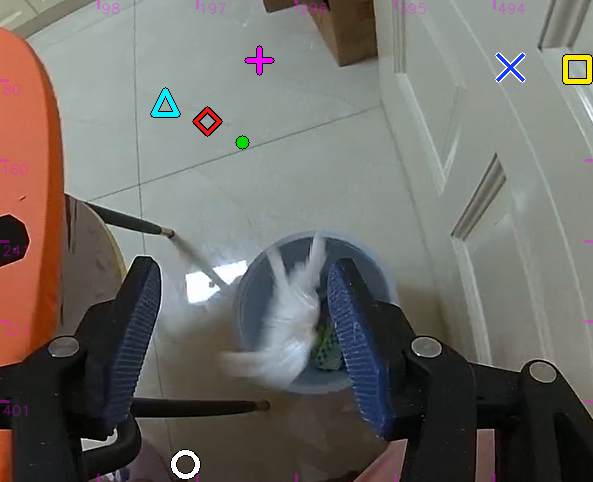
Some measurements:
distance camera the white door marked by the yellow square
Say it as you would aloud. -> Eighteen centimetres.
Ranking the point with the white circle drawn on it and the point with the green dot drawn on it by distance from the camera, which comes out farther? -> The point with the green dot drawn on it.
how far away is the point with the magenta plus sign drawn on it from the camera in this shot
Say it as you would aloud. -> One hundred eight centimetres.
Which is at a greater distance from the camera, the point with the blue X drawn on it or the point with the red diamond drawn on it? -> The point with the red diamond drawn on it.
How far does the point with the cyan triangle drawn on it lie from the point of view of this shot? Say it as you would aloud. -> One hundred eleven centimetres.
